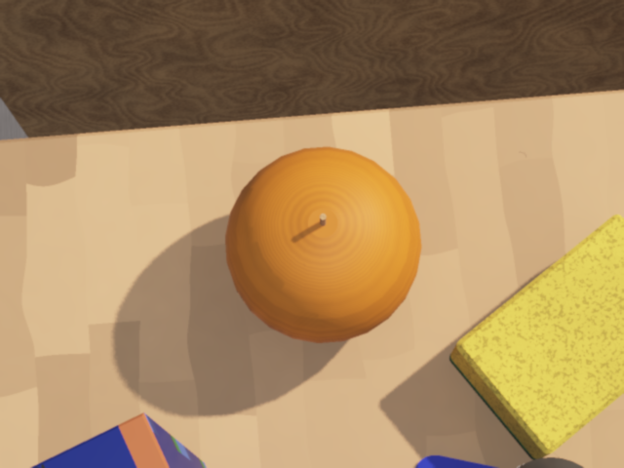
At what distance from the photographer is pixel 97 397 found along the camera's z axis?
23.81 inches

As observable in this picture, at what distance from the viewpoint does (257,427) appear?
0.601m

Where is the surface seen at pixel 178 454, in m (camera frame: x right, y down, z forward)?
(-0.045, 0.074, 0.460)

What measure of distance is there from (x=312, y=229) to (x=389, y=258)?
34 millimetres

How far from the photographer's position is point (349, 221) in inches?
21.44

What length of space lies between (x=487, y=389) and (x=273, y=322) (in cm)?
9.4

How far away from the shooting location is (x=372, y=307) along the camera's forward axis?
555mm

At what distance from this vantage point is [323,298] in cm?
54.6

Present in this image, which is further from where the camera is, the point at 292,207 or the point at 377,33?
the point at 377,33

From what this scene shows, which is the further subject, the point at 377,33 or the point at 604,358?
the point at 377,33

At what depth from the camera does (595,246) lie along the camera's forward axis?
579 millimetres

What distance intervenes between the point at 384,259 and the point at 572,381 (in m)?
0.095

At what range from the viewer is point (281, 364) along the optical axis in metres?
0.607

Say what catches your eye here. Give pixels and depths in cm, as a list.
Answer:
- sponge (554, 346): 56.9 cm

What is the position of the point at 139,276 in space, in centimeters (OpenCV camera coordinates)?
(-7.7, 1.9, 61.7)

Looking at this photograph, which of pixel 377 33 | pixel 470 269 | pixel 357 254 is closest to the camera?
pixel 357 254

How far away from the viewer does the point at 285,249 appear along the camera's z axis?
544 millimetres
